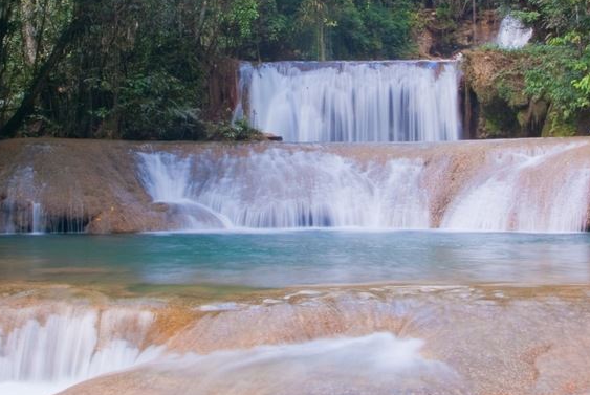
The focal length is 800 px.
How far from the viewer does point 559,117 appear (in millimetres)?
18166

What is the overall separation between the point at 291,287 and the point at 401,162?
803cm

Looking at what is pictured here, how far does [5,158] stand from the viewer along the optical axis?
552 inches

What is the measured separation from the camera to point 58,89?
17.2 m

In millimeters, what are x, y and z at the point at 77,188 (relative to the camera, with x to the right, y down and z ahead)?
(-3659, -161, 13667)

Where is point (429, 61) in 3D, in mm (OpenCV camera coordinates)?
(3611, -3667, 21362)

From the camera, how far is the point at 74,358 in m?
6.11

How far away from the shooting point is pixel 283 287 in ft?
23.0

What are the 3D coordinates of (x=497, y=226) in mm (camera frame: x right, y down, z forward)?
(3299, 480, 12939)

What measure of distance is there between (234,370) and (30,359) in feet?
6.35

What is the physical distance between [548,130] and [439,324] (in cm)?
1414

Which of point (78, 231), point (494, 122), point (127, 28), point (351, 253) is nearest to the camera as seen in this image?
point (351, 253)

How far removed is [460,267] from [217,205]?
687 centimetres

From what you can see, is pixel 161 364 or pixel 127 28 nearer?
pixel 161 364

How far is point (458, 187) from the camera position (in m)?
13.7

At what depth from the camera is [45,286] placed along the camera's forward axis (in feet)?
22.6

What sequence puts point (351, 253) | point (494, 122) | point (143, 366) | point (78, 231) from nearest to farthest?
point (143, 366), point (351, 253), point (78, 231), point (494, 122)

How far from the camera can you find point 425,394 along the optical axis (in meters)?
4.72

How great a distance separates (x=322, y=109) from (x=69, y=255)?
1247 cm

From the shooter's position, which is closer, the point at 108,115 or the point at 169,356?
the point at 169,356

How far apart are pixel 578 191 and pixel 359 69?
1000 cm

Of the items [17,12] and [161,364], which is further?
[17,12]

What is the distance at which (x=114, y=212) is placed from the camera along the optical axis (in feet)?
44.0
